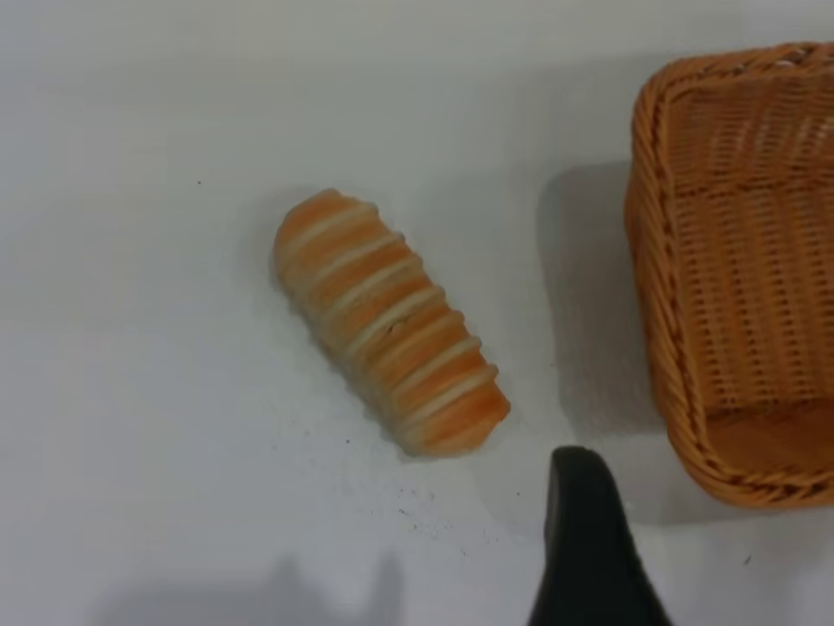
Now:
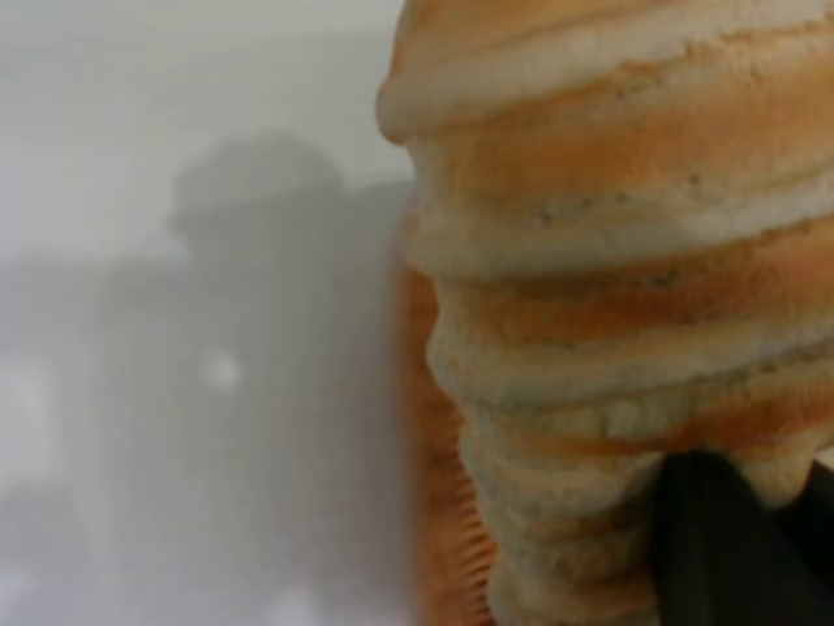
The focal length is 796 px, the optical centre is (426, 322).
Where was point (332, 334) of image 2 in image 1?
[581, 211]
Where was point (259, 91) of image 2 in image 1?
[538, 86]
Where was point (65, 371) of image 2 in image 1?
[442, 211]
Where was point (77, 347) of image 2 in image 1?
[447, 200]
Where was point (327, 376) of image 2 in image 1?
[578, 232]
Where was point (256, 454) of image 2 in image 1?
[539, 268]
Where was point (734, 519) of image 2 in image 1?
on the gripper
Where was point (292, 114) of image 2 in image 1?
[556, 98]
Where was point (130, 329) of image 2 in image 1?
[473, 195]
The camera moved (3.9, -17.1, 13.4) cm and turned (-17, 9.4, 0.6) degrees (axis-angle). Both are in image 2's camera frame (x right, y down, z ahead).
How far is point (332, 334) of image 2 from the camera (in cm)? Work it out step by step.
Match in image 1: (581, 211)
Lens distortion: small
With the camera's turn undone = (581, 211) rotated by (17, -9.4, -0.6) degrees = (453, -45)
Disparity in y = -45 - 334 = -379 px
Pixels from centre = -45 - 322 = -367 px
Depth = (focal length * move down - pixels from centre * move ahead) / disparity = (796 * (-17.1) - (-367) * 13.4) / (-379) = (-13611.6 - (-4917.8)) / (-379) = -8693.8 / (-379) = 22.9 cm
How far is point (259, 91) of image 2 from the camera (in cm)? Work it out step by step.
Match in image 1: (538, 86)
Lens distortion: small
With the camera's turn undone = (538, 86) rotated by (17, -9.4, -0.6) degrees = (408, -202)
Disparity in y = -202 - 91 = -293 px
Pixels from centre = -202 - 322 = -524 px
Depth = (focal length * move down - pixels from centre * move ahead) / disparity = (796 * (-17.1) - (-524) * 13.4) / (-293) = (-13611.6 - (-7021.6)) / (-293) = -6590 / (-293) = 22.5 cm
